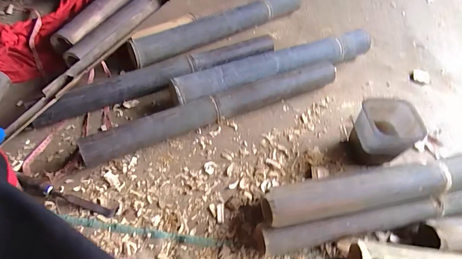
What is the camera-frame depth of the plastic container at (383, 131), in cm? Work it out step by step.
Edges: (350, 132), (427, 132)
Physical size across the line of sight ≈ 17.4 cm
Size in pixels = 427 - 350 = 77 px
Focal length ≈ 320 px
Depth = focal length * physical size / size in pixels = 320 * 17.4 / 77 = 72.3 cm
